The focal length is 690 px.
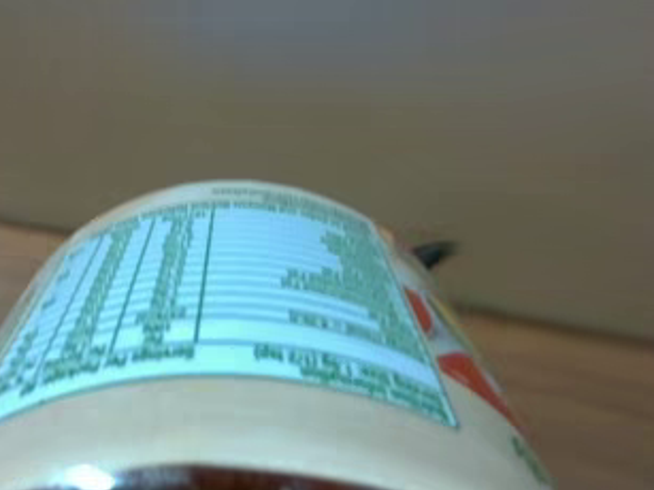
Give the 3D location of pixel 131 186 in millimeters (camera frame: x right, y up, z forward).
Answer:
(-94, 28, 320)

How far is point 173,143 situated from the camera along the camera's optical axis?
0.291m

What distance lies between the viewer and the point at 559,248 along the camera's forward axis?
31.8 centimetres

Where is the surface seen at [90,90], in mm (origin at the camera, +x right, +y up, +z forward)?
(-95, 62, 269)

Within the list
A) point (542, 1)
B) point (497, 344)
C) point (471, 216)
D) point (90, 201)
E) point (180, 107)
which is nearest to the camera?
point (542, 1)

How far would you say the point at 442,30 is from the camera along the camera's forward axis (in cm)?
22.8

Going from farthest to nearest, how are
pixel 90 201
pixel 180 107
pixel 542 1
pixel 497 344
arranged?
pixel 497 344 → pixel 90 201 → pixel 180 107 → pixel 542 1

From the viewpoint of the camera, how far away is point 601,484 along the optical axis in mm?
330

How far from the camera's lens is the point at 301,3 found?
0.737 ft

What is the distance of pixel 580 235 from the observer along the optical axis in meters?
0.309

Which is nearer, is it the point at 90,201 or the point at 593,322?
the point at 90,201

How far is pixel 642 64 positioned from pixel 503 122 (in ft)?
0.152

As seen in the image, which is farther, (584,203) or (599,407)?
(599,407)

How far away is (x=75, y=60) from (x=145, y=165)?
0.061m

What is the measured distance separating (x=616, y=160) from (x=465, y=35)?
0.081 m

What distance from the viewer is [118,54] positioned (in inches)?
9.90

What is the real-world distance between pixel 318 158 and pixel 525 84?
0.278 ft

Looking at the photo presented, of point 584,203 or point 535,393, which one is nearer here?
point 584,203

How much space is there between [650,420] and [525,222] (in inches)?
4.97

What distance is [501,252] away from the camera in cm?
32.5

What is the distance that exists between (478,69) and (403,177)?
63 millimetres

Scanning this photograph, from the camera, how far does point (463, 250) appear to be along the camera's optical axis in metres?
0.329

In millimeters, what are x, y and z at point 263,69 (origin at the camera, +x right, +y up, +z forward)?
(-24, 63, 250)
